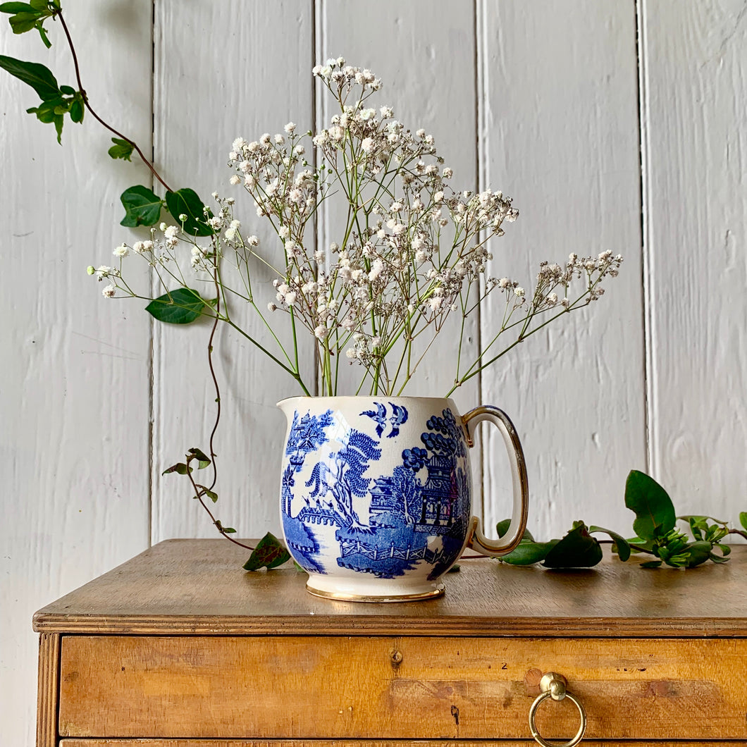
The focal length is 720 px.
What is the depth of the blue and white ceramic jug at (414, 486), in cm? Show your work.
Edges: (280, 498), (529, 498)
True size ~ 20.2 cm
Apparent size = 529 - 280 = 249 px
Distance from the camera = focal length * true size / apparent size = 720 * 20.2 / 249 = 58.4 cm
